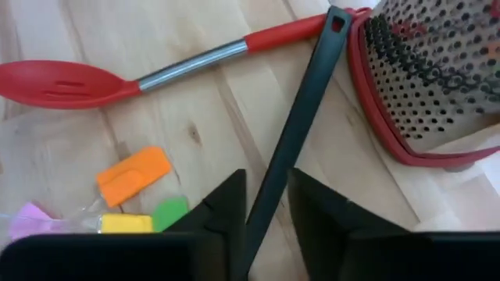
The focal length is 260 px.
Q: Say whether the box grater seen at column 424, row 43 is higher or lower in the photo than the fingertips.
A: Higher
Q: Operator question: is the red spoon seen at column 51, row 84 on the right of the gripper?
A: No
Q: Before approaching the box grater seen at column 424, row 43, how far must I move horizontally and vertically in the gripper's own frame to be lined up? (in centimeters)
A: 10.1 cm right and 5.7 cm up
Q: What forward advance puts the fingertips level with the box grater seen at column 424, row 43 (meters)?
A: Around 0.076 m
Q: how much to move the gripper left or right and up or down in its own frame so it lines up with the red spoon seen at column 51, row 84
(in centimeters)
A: 17.9 cm left and 2.4 cm up
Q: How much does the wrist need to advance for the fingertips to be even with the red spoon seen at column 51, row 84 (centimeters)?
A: Around 12.1 cm
